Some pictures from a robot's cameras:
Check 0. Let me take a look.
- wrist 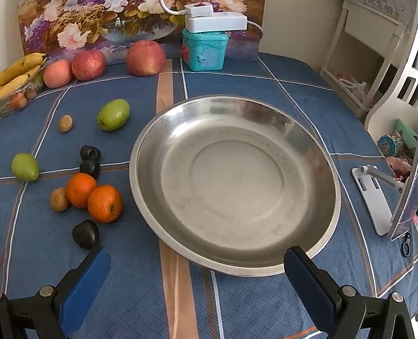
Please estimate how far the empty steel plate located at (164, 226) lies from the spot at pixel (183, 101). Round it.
0.16 m
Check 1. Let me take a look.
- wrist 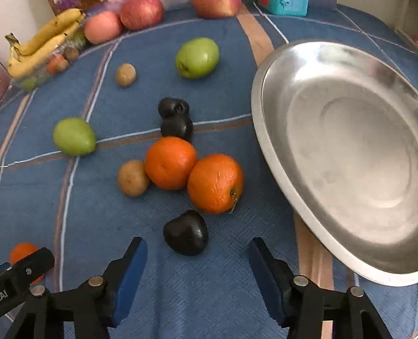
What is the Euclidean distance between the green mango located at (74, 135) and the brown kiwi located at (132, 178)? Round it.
0.08 m
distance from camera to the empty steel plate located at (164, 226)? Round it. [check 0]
0.16 m
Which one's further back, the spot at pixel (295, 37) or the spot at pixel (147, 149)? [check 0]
the spot at pixel (295, 37)
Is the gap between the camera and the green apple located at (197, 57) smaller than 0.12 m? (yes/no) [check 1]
no
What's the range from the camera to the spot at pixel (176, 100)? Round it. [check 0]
0.29 m
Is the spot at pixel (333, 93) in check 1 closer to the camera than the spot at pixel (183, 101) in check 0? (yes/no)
yes
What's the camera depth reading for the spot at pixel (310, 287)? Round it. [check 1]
0.06 m
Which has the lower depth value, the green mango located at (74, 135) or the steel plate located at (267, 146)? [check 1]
the steel plate
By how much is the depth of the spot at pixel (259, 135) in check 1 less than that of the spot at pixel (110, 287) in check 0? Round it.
0.02 m
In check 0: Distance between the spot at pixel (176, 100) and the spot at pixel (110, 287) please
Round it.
0.26 m
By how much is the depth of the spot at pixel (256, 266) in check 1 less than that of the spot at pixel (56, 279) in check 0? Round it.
0.04 m
